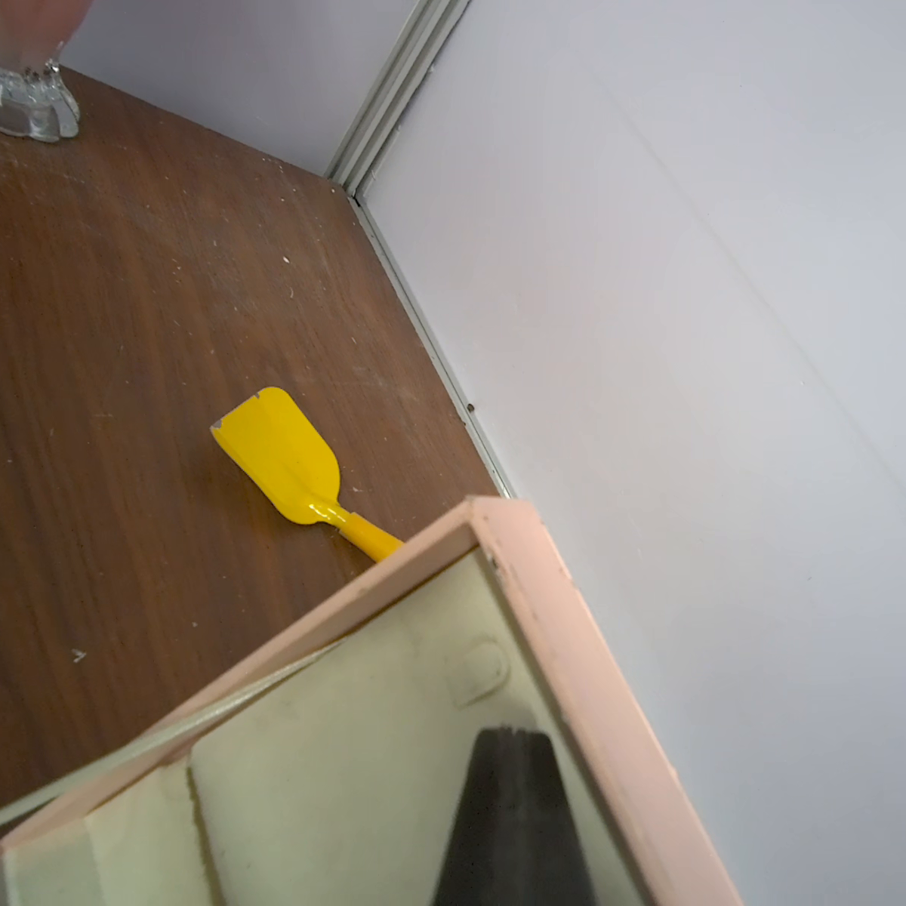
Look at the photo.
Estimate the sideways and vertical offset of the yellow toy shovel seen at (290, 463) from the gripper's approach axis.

Left 14.2 cm, down 7.8 cm

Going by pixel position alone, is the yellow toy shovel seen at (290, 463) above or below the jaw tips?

Above

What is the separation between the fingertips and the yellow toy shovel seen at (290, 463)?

Approximately 30.4 cm

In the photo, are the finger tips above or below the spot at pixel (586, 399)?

Below

